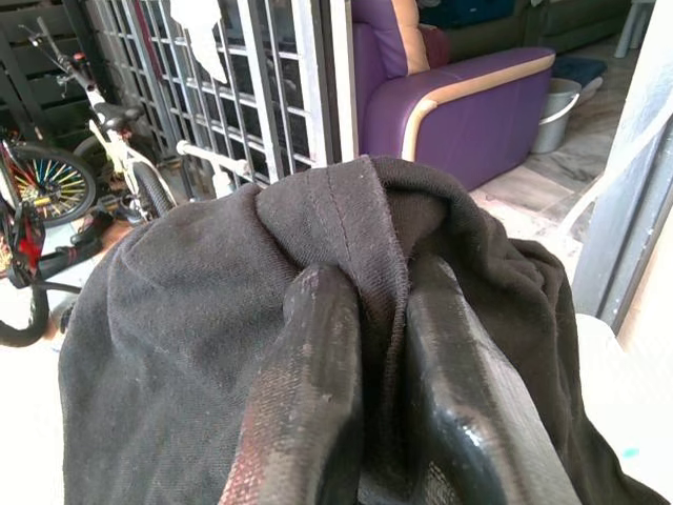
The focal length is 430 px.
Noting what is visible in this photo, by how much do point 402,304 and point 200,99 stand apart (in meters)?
1.485

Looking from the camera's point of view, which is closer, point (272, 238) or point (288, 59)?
point (272, 238)

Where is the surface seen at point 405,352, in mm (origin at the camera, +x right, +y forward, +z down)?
(12, 72, 18)

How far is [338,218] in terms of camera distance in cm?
8.9

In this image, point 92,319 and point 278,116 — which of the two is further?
point 278,116

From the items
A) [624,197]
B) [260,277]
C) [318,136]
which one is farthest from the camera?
[318,136]

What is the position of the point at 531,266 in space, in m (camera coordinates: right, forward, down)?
(0.058, 0.127, 0.006)

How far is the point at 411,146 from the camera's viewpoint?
1291mm

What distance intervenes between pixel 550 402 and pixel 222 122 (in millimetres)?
1372

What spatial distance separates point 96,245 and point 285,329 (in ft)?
5.617

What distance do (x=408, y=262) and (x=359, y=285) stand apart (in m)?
0.016

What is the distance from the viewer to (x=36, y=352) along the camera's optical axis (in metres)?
1.198

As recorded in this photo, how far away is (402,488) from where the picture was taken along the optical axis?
0.072 metres

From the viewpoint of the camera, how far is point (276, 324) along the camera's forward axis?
0.326ft

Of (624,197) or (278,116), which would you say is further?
(278,116)

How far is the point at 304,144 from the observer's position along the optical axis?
113.9 cm

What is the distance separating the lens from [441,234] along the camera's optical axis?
105mm

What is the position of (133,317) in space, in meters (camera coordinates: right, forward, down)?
(-0.055, 0.115, 0.019)

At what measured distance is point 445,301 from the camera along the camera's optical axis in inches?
2.80

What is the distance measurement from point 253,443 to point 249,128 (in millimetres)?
1290

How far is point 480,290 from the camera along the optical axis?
0.112 m

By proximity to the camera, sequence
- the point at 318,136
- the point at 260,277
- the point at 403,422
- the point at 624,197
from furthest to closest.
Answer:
1. the point at 318,136
2. the point at 624,197
3. the point at 260,277
4. the point at 403,422

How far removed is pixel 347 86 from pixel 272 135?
9.35 inches
